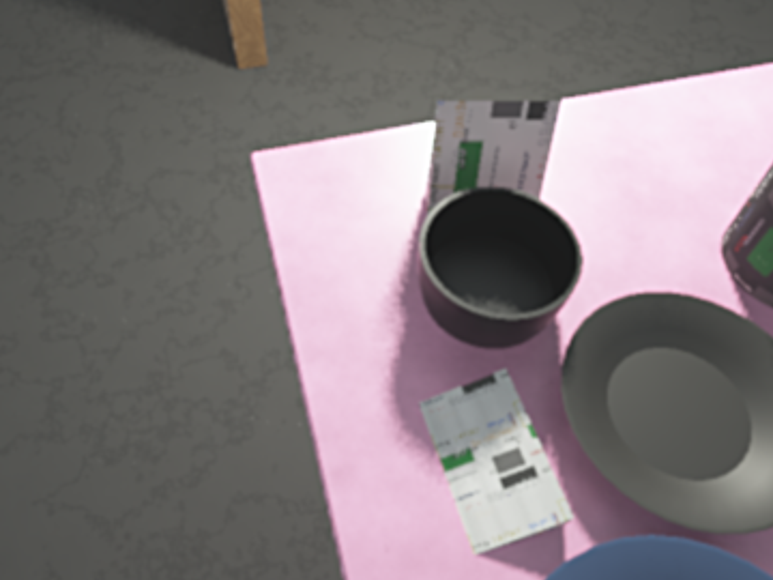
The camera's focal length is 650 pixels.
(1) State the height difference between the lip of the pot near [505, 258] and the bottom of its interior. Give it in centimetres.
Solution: 4.9
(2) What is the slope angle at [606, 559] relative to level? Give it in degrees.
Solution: 25
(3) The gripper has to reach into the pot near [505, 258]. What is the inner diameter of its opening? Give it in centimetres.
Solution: 10.7
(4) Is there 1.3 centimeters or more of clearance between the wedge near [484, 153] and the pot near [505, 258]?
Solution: yes
